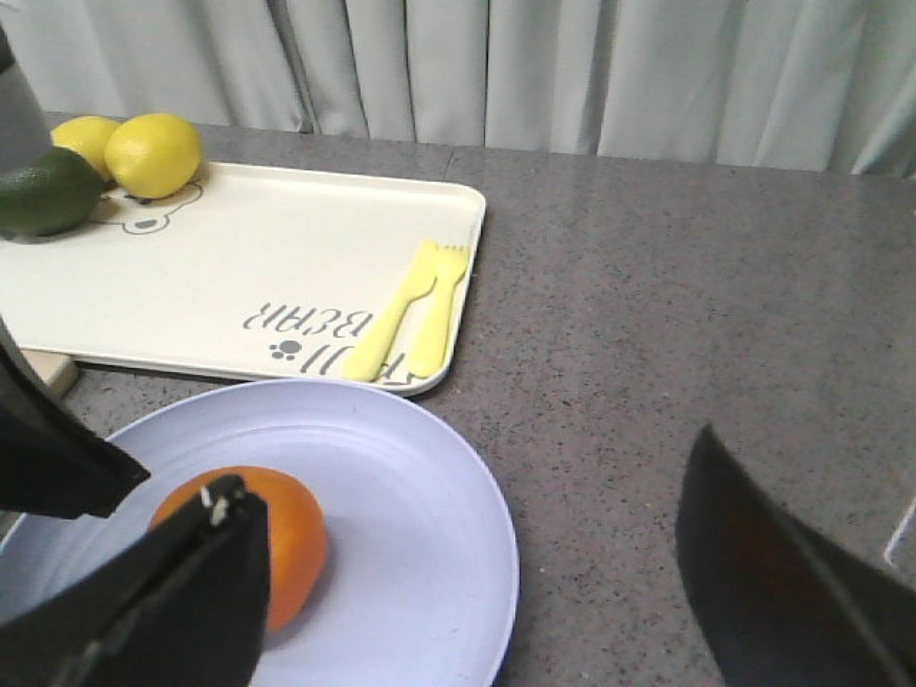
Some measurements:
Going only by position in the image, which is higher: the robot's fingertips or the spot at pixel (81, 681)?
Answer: The robot's fingertips.
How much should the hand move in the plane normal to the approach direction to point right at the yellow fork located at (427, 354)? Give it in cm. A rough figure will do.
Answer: left by 2, then down by 10
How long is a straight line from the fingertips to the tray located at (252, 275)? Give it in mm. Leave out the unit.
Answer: 435
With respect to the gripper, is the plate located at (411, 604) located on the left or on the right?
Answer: left
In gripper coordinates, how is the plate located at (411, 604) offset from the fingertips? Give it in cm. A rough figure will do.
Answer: left by 2, then down by 16, then forward by 16
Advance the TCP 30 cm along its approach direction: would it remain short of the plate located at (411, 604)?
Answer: No.
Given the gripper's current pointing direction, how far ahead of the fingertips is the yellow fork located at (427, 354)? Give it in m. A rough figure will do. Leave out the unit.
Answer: 0.31
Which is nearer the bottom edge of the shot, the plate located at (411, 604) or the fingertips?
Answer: The plate located at (411, 604).
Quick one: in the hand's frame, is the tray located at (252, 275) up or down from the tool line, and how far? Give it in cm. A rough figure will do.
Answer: down by 8
